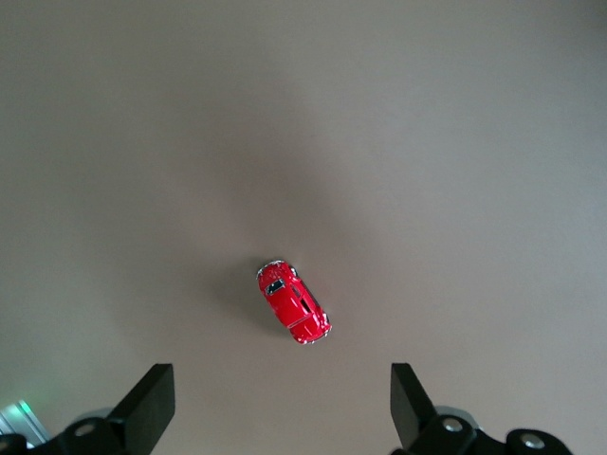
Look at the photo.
Q1. how far apart the point at (x=48, y=24) and the point at (x=156, y=305)
Use meters. Roughly is fine.
A1. Approximately 0.35 m.

Q2. Taking depth into account, what's the distance between the point at (x=91, y=121) and the point at (x=282, y=404)? Use meters. Roughly is fine.
A2. Around 0.43 m.

Q3. The point at (x=483, y=347) — depth? Use meters. Roughly is fine.
A3. Looks like 0.44 m.

Q4. Give me the range from the camera to the point at (x=48, y=24). Use meters. Roughly is fine.
A4. Somewhere near 0.40 m.

Q5. What depth would a depth sensor at the camera report for the point at (x=91, y=121)? Use meters. Roughly is fine.
A5. It's about 0.43 m away.

Q6. What distance is the point at (x=244, y=427) from the camera at? Use meters. Roughly is fine.
A6. Close to 0.51 m.

Q7. Please give distance of the point at (x=244, y=427) from the point at (x=483, y=347). Use meters. Roughly is fine.
A7. roughly 0.33 m

